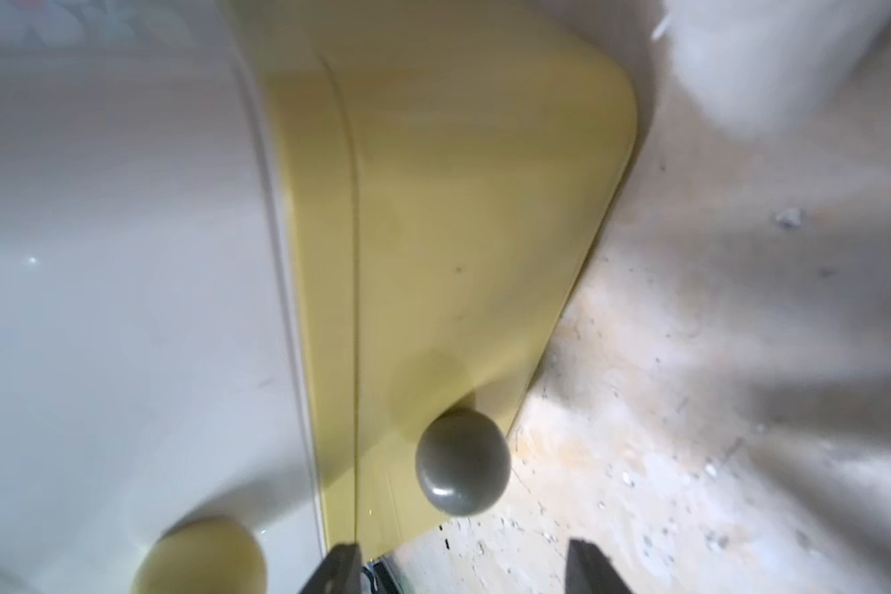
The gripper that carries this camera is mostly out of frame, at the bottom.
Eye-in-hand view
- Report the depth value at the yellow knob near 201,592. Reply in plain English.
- That's 10.1 centimetres.
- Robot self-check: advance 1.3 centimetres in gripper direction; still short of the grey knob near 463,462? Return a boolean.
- True
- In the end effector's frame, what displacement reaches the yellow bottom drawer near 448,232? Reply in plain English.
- I'd say 0.1 centimetres to the left, 6.4 centimetres up and 1.5 centimetres forward.
